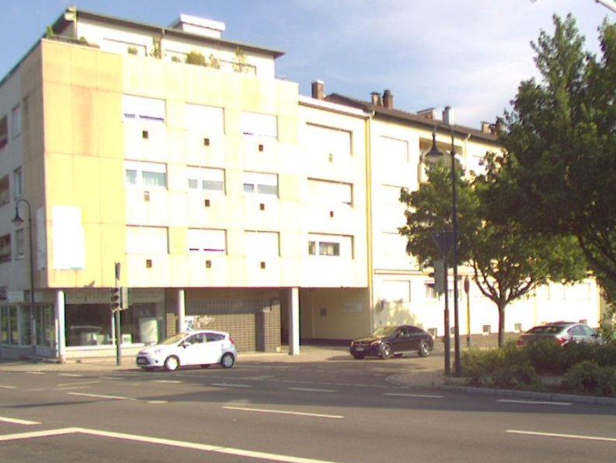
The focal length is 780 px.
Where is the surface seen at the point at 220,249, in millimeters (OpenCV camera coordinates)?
(-4069, 851, 36589)

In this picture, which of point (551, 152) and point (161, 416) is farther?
point (551, 152)

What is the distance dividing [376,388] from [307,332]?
2770 centimetres

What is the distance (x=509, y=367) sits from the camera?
65.1 feet

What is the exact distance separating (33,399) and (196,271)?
18.1m

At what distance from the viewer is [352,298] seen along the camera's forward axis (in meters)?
43.6

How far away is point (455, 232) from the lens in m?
25.8

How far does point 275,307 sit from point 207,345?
11.3m

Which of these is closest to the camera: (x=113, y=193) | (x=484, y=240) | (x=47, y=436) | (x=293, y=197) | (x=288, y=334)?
(x=47, y=436)

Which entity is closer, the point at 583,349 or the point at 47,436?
the point at 47,436

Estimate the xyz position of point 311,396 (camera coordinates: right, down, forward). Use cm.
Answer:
(6, 352, 1684)

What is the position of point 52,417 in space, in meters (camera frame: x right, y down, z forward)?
(-4.50, 3.18, 13.55)

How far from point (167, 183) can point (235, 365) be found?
31.7ft

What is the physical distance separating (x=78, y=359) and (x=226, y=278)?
7448 mm

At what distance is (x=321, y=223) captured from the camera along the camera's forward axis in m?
40.9

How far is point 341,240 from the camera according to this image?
1651 inches

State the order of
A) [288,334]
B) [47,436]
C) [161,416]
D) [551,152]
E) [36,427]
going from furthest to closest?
[288,334]
[551,152]
[161,416]
[36,427]
[47,436]

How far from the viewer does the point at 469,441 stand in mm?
9516

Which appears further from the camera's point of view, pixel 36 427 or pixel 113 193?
pixel 113 193

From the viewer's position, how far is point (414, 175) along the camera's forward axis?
4609 centimetres

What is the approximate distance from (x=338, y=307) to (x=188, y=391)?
2572 cm

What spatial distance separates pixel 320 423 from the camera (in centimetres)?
1182

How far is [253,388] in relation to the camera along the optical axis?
19.5 metres
